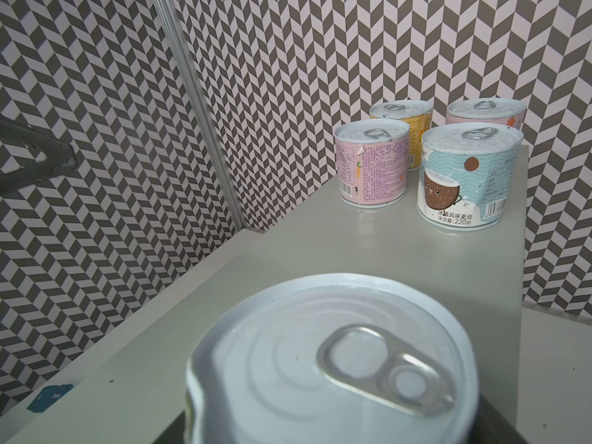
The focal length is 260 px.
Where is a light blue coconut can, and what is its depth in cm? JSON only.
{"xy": [471, 152], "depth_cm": 18.2}
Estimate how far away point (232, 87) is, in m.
0.66
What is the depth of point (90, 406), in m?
0.14
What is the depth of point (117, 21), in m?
0.56
